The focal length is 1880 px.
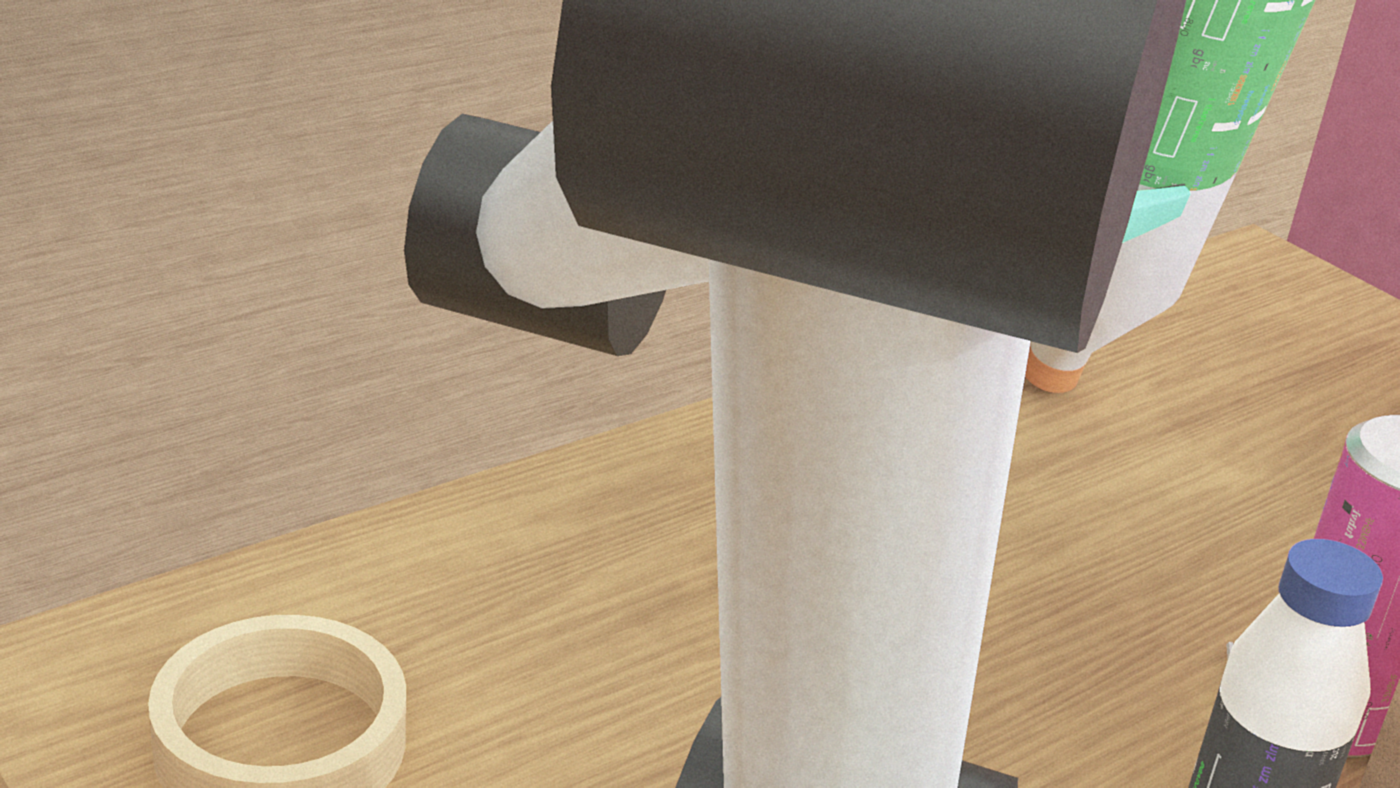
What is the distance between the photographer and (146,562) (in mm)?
1835

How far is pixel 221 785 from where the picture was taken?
0.655 m

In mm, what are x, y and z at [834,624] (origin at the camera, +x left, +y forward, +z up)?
(-27, 384, -47)

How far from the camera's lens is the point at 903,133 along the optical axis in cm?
27.2

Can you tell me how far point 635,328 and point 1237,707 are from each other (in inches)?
10.61

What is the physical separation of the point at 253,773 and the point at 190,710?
0.222ft

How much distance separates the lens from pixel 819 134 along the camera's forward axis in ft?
0.906

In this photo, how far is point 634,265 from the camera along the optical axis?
0.464 meters

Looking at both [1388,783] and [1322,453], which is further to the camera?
[1322,453]

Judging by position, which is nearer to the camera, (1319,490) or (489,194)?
(489,194)

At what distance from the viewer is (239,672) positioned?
2.382ft

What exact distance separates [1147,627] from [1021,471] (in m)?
0.121

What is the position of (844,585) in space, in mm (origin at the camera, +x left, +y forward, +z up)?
(-29, 373, -38)

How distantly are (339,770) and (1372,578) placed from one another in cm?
35.5

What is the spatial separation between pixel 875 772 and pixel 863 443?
12.2cm

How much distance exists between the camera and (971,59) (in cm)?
26.6

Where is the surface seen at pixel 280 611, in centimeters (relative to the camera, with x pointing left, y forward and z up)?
(17.1, 76.8, -8.9)

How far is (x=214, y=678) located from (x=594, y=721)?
146mm

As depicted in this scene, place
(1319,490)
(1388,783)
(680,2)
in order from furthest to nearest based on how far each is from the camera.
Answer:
1. (1319,490)
2. (1388,783)
3. (680,2)

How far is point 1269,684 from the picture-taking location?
616 millimetres

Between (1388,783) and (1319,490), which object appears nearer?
(1388,783)

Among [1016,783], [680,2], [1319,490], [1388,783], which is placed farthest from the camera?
[1319,490]

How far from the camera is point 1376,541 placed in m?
0.697
